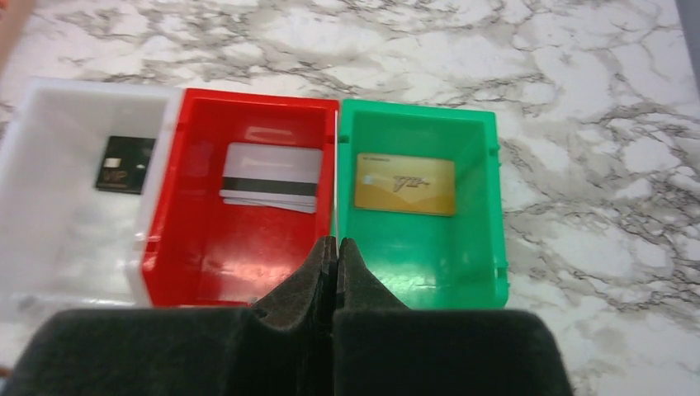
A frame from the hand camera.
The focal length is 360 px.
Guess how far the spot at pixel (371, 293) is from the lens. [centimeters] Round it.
9 cm.

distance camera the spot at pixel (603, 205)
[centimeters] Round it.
34 cm.

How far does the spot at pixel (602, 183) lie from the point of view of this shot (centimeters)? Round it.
35 cm.

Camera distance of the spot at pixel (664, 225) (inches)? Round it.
13 in.

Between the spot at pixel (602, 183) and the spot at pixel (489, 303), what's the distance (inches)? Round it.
8 in.

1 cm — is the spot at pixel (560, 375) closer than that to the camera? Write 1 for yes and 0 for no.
0

